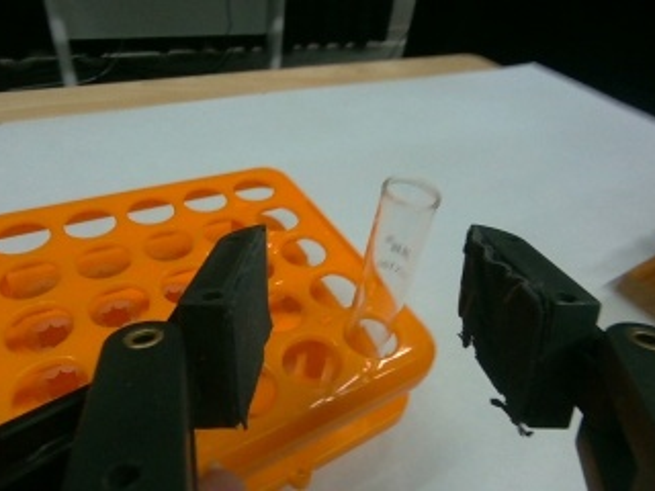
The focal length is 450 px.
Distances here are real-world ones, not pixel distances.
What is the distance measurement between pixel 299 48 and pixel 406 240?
244.0cm

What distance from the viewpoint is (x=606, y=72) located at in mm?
956

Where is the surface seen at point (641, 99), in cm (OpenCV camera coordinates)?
(64.3, -29.9, 90.4)

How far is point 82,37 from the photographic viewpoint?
1.451 meters

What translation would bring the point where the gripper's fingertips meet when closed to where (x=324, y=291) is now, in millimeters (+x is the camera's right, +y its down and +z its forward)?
(-10, 9, 53)

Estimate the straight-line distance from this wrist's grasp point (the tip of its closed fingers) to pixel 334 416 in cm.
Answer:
4.6

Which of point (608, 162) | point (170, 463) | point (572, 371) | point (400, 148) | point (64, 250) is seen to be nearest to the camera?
point (170, 463)

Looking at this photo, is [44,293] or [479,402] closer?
[44,293]

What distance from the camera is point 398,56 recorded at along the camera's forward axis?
8.216 ft

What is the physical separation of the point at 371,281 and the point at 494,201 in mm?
213

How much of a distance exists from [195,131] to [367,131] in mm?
137

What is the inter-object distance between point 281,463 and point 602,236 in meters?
0.273

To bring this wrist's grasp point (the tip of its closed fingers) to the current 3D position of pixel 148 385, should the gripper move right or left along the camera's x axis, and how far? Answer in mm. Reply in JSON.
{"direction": "left", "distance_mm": 34}

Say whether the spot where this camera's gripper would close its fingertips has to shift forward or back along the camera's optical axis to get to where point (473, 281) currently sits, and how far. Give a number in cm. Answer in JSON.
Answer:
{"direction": "back", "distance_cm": 1.8}

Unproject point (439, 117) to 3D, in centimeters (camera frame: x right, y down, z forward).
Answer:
(10.4, -11.9, 41.3)

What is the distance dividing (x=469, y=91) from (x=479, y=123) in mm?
83

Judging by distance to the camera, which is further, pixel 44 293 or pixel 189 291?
pixel 44 293

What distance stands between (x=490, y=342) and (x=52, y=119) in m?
0.337

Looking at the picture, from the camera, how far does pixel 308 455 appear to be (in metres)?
0.141

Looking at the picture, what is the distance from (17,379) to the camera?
11.9cm

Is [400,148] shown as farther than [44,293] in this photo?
Yes

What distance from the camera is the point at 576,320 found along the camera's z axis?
0.235 ft

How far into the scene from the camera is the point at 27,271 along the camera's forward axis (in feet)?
0.489

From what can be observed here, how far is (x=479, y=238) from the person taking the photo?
0.097 meters

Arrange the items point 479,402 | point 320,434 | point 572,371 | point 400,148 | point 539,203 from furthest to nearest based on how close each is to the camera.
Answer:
1. point 400,148
2. point 539,203
3. point 479,402
4. point 320,434
5. point 572,371

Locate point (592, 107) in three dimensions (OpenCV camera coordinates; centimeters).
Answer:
(30.2, -15.7, 50.4)

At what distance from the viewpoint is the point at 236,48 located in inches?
84.42
